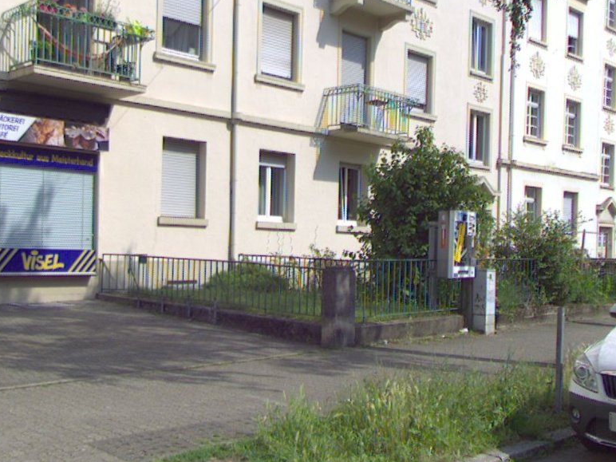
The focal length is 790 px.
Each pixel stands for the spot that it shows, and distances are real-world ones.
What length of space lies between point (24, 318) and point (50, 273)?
82.6 inches

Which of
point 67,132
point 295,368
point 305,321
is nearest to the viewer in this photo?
point 295,368

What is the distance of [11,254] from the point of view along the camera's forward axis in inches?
521

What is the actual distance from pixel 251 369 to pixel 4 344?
317cm

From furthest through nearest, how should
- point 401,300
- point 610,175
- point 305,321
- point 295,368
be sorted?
1. point 610,175
2. point 401,300
3. point 305,321
4. point 295,368

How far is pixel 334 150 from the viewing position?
19930 mm

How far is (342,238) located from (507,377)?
1186cm

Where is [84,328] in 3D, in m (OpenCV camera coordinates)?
(-3.23, 1.35, 11.11)

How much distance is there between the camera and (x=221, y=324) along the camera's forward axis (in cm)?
1226

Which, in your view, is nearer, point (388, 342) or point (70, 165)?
point (388, 342)

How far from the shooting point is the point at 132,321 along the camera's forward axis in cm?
1201

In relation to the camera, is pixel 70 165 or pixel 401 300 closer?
pixel 401 300

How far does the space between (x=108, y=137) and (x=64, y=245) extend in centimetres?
216

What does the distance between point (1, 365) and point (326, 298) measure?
446 centimetres

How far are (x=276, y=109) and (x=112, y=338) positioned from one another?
9133 millimetres

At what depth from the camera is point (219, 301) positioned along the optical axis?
12.7 meters

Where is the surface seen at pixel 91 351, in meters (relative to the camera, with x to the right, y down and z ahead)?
(-2.63, 1.40, 9.36)

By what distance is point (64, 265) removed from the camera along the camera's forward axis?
46.0 ft

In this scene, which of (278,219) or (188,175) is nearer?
(188,175)

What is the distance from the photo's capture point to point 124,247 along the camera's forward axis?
15270 mm

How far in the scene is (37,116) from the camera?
45.2 ft

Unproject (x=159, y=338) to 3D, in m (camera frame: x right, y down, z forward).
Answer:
(-2.05, 1.41, 10.67)

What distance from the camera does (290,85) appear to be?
18670 millimetres
